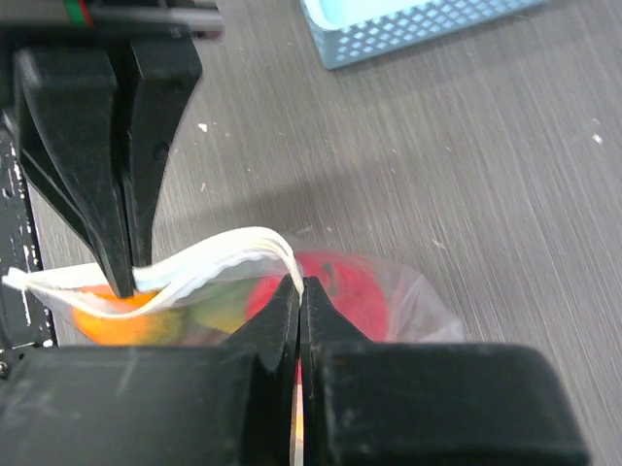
1. Estimate the distance from the camera to pixel (x=574, y=210). No need to be exact. Don't use digits.
Three hundred ninety-six millimetres
2. How far is pixel (x=120, y=151) from where the picture was taken? No need to be exact. Don't use digits.
One hundred forty-one millimetres
3. Tell me if pixel (x=436, y=170) is nearer to the camera than 300 millimetres.
No
4. what is distance of pixel (x=501, y=288) to the camera
No need to be exact. Don't use digits.
Three hundred eighty-six millimetres
